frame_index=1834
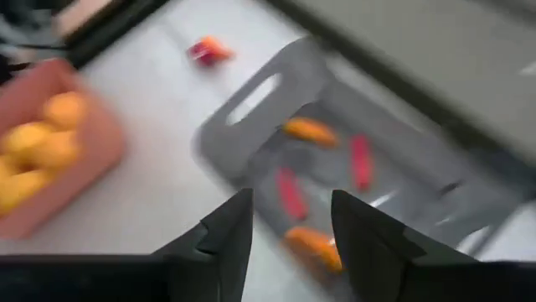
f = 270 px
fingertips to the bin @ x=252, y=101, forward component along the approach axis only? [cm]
Around 14.8 cm to go.
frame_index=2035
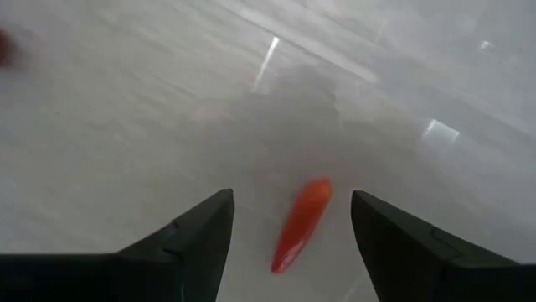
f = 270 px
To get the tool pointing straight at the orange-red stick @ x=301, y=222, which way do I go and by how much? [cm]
Move 0.5 cm to the right and 2.3 cm down.
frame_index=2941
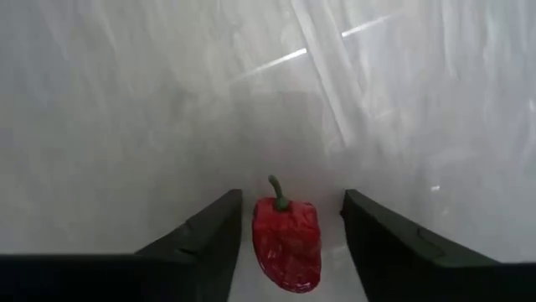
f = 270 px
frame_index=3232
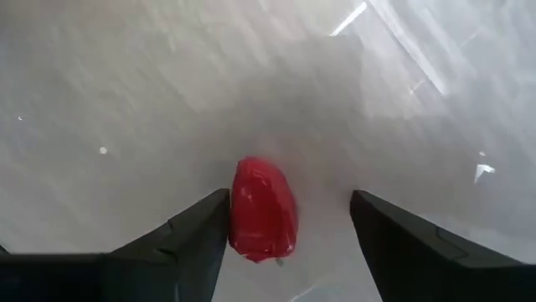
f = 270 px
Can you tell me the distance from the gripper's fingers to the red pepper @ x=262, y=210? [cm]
Estimated at 2.1 cm.
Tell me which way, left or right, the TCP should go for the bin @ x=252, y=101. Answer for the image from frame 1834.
The answer is left.
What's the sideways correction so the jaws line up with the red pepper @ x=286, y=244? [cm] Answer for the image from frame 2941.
Close to 0.4 cm to the left.
